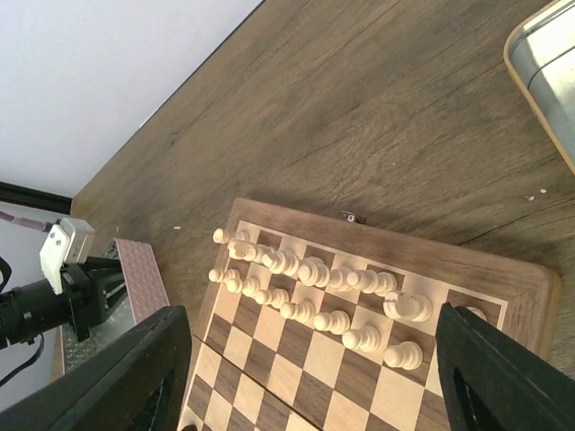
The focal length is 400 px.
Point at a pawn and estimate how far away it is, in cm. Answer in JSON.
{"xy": [404, 355], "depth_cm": 22.9}
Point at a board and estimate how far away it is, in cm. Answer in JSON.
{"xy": [341, 387], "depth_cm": 26.9}
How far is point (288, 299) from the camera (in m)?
0.321
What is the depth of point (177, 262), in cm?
49.4
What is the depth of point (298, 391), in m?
0.291
